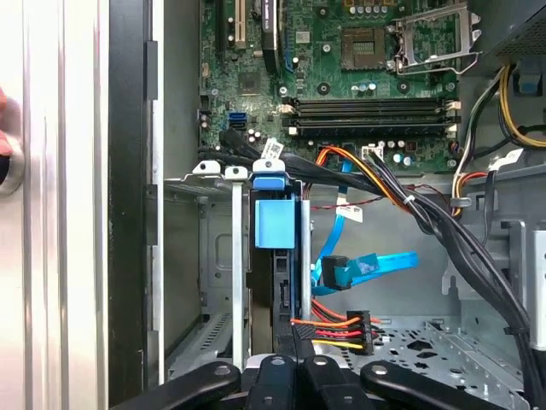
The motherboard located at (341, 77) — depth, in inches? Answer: 12.7 in
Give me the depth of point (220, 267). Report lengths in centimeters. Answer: 34.2 cm
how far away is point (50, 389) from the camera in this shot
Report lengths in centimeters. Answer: 35.4 cm
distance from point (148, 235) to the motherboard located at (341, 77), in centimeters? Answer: 24.1 cm
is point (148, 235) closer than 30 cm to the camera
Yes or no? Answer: Yes
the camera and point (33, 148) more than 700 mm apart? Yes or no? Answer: No
